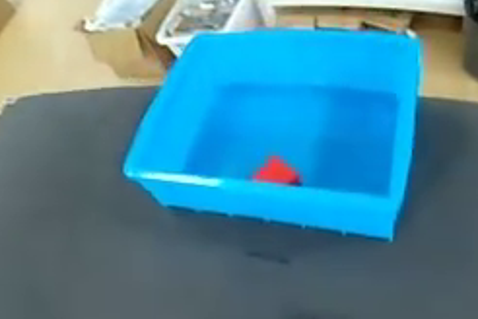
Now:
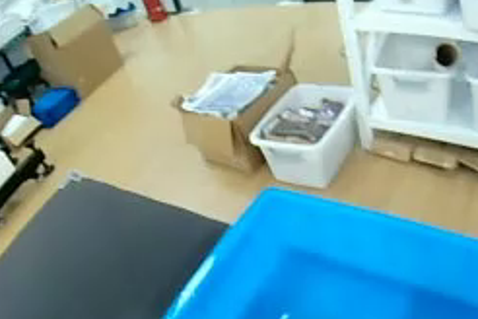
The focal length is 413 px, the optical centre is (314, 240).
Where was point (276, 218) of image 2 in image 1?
[204, 55]
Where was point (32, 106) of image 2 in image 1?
out of view
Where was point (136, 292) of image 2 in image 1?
[93, 162]
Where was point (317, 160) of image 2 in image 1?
hidden
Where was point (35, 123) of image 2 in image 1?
out of view
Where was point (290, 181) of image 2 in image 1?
hidden
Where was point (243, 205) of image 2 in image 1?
hidden
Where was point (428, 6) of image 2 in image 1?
out of view
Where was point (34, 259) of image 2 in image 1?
out of view
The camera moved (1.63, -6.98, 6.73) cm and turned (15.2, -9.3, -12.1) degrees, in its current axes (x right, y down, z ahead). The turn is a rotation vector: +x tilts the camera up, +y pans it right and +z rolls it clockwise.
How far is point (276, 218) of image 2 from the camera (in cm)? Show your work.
In image 1: (204, 55)
Lens distortion: too large to triangulate
Depth by eye ≈ 36.4 cm
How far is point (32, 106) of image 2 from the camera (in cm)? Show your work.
In image 1: out of view, so can't triangulate
Depth by eye ≈ 254.4 cm
